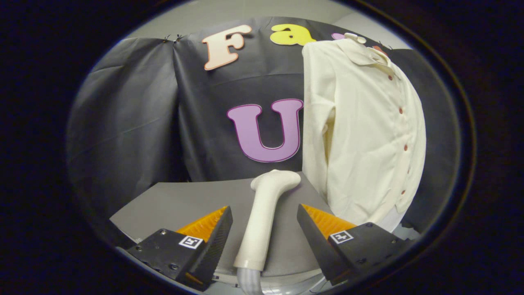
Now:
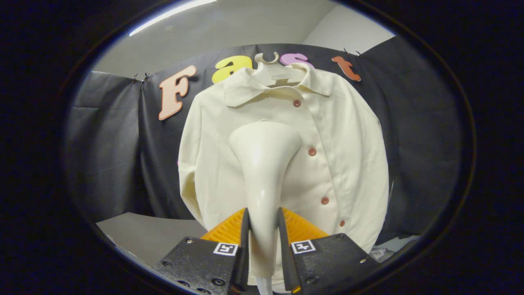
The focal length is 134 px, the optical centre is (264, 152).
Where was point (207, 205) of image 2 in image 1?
[347, 142]
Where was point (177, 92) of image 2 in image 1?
[230, 45]
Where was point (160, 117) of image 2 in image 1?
[207, 67]
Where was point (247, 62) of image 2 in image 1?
[305, 31]
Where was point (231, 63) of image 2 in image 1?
[288, 29]
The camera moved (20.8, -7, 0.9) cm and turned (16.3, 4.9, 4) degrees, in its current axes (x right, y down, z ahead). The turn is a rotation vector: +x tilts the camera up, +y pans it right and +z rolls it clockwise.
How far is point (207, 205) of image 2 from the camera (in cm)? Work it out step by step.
Same point in image 1: (347, 142)
Lens distortion: too large to triangulate
Depth by eye ≈ 18.8 cm
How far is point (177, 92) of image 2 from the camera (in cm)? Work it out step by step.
Same point in image 1: (230, 45)
Lens distortion: too large to triangulate
Depth by eye ≈ 52.0 cm
